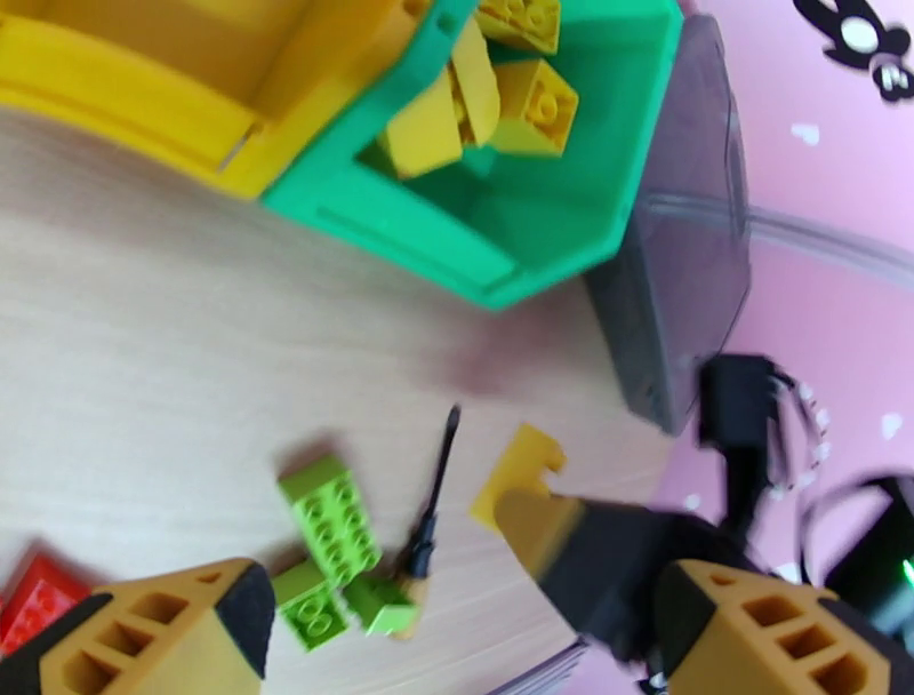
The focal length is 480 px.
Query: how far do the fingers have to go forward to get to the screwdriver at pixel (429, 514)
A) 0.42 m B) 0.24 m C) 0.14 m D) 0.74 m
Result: C)
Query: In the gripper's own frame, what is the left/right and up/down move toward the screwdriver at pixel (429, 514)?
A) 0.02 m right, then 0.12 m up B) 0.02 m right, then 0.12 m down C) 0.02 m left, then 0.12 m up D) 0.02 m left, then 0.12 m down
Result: D)
